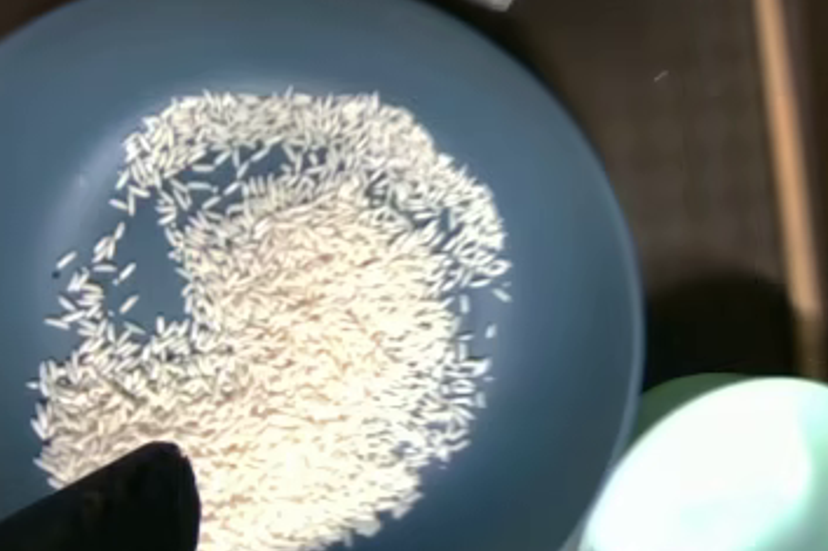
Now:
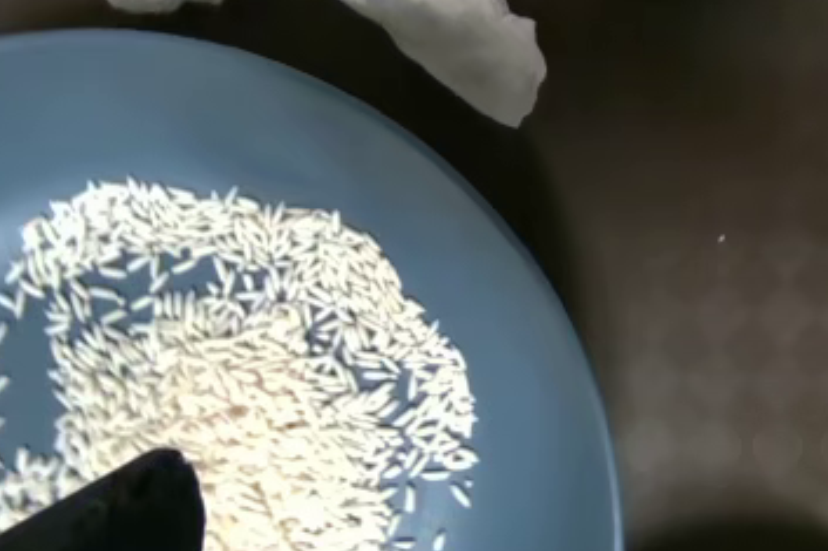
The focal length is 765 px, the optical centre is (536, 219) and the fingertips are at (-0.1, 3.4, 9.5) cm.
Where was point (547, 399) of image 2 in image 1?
[567, 200]
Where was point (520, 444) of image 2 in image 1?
[546, 242]
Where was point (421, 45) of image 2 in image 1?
out of view
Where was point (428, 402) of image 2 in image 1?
[465, 229]
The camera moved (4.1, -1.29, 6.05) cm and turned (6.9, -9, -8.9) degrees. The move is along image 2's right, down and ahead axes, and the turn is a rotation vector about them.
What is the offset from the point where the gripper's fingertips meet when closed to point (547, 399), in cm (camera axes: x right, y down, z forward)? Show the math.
Same point in image 1: (567, 200)
Lens distortion: small
With the camera's turn undone = (567, 200) rotated by (-6.9, 9, 8.9) degrees = (685, 307)
Disparity in x = 685 - 547 = 138 px
Pixels from centre = 685 - 536 = 149 px
Depth = (focal length * move right - pixels from centre * move ahead) / disparity = (765 * 4.1 - 149 * 6.05) / 138 = (3136.5 - 901.45) / 138 = 2235.05 / 138 = 16.2 cm
Right of the camera = (x - centre x) * depth / focal length = (547 - 536) * 16.2 / 765 = 0.2 cm
Down from the camera = (y - centre y) * depth / focal length = (399 - 219) * 16.2 / 765 = 3.8 cm
Offset = (right, down, depth) - fingertips = (0.2, 3.8, 16.2) - (-0.1, 3.4, 9.5) = (0.3, 0.4, 6.7) cm
Would closing now pinch that exact spot? no
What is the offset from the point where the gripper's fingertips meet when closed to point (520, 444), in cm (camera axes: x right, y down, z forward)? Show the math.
Same point in image 1: (546, 242)
Lens distortion: small
With the camera's turn undone = (546, 242) rotated by (-6.9, 9, 8.9) degrees = (657, 347)
Disparity in x = 657 - 520 = 137 px
Pixels from centre = 657 - 536 = 121 px
Depth = (focal length * move right - pixels from centre * move ahead) / disparity = (765 * 4.1 - 121 * 6.05) / 137 = (3136.5 - 732.05) / 137 = 2404.45 / 137 = 17.6 cm
Right of the camera = (x - centre x) * depth / focal length = (520 - 536) * 17.6 / 765 = -0.4 cm
Down from the camera = (y - centre y) * depth / focal length = (444 - 219) * 17.6 / 765 = 5.2 cm
Offset = (right, down, depth) - fingertips = (-0.4, 5.2, 17.6) - (-0.1, 3.4, 9.5) = (-0.3, 1.8, 8.1) cm
Would closing now pinch that exact spot? no
